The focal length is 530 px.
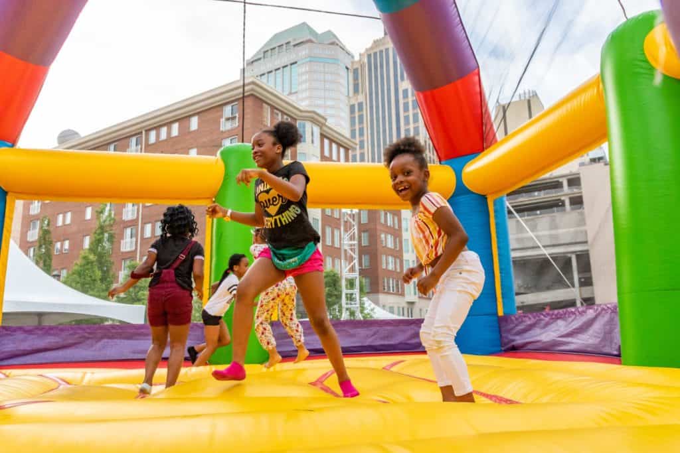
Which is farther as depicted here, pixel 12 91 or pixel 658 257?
pixel 12 91

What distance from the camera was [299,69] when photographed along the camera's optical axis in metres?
26.8

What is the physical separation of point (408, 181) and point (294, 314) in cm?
230

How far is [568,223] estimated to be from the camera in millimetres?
12656

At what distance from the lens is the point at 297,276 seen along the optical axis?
8.15 ft

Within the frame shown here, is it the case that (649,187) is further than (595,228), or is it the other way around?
(595,228)

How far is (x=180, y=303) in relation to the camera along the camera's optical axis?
9.70 ft

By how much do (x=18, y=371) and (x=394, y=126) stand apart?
25013mm

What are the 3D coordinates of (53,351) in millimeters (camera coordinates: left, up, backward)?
(2529, -1102, -4684)

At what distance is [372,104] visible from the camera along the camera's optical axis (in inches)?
1120

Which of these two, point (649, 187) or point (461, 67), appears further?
point (461, 67)

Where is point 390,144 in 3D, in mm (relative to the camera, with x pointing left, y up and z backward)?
(-226, 369, -2395)

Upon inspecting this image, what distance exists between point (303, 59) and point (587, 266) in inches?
721

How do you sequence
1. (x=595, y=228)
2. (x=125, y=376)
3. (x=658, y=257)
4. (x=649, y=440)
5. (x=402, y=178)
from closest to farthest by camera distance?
(x=649, y=440) → (x=402, y=178) → (x=658, y=257) → (x=125, y=376) → (x=595, y=228)

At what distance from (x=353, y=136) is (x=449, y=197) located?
84.7ft

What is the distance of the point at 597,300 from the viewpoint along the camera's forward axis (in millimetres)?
11742

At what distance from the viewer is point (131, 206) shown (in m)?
25.6

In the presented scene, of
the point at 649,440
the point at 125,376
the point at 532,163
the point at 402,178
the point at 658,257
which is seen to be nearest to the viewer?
the point at 649,440

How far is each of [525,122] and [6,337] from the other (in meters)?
4.82

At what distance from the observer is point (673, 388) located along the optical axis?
6.38ft

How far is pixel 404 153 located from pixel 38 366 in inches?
150

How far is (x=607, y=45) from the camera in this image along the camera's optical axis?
10.9ft

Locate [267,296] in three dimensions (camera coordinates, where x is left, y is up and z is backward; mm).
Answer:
(559, -546, -4117)
